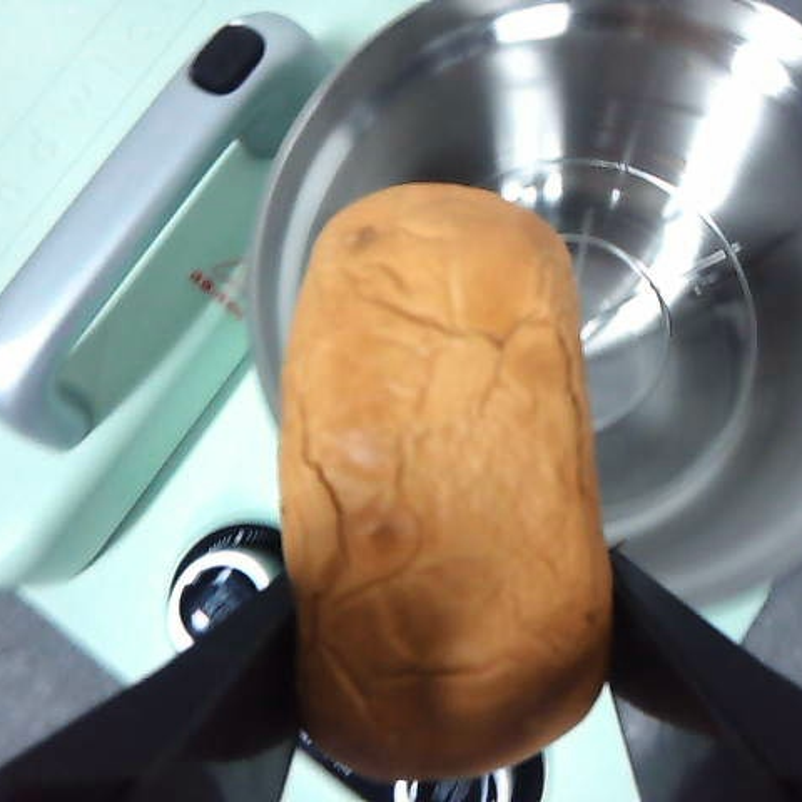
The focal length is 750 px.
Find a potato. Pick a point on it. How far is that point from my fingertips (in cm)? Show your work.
Where the fingertips would meet: pixel (462, 579), depth ≈ 12.3 cm
Potato: pixel (443, 485), depth ≈ 9.8 cm
Forward = object depth − fingertip depth = 9.8 − 12.3 = -2.5 cm
Right of the fingertips ≈ -0.3 cm
Down from the fingertips ≈ -1.8 cm
Straight-line distance = √(forward² + right² + down²) = √((-2.5)² + (-0.3)² + (-1.8)²) = 3.1 cm
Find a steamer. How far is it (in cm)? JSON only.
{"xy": [694, 284], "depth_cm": 22.4}
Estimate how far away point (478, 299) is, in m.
0.107
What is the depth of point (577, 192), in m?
0.224
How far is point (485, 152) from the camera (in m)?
0.215
